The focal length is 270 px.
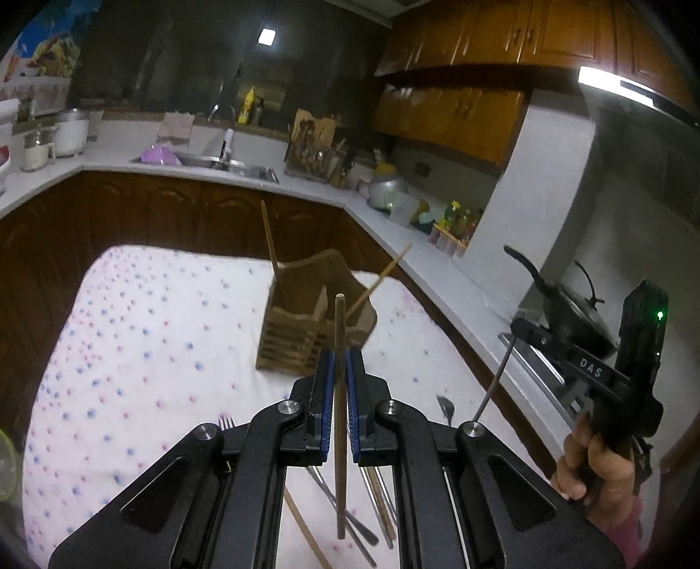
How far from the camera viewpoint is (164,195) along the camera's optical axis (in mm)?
1027

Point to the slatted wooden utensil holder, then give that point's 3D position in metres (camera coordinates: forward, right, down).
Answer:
(313, 326), at (0.345, -0.030, 0.050)

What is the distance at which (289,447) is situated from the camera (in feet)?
0.205

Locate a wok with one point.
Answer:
[569,307]

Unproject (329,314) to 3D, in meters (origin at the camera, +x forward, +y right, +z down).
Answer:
(0.409, -0.011, 0.041)

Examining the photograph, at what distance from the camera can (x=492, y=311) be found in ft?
2.548

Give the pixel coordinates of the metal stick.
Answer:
(495,383)

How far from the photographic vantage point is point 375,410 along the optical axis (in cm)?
7.4

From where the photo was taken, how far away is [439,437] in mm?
63

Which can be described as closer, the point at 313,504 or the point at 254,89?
the point at 313,504

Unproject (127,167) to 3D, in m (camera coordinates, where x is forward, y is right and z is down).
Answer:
(0.871, -0.965, -0.551)

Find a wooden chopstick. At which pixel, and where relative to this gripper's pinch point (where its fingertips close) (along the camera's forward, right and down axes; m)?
[340, 324], offset (-0.012, 0.002, -0.019)

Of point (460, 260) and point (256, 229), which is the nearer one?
point (460, 260)

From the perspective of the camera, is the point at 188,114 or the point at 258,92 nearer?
the point at 188,114

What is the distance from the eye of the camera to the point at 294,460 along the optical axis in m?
0.062

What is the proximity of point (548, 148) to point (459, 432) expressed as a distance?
1064 mm

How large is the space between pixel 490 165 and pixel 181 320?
145.5 cm

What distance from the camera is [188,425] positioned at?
25.8 centimetres

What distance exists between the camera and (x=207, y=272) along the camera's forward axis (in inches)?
20.69

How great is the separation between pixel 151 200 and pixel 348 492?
134.1 centimetres

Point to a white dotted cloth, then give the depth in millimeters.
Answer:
(145,342), 324 millimeters

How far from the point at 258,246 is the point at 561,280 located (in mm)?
1413
